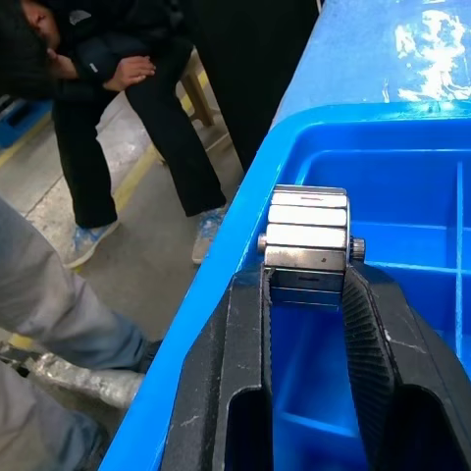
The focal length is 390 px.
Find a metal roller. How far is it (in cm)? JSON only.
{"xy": [306, 235], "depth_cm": 9.9}
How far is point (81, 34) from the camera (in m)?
0.90
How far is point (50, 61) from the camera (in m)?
0.89
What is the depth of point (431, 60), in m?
0.27
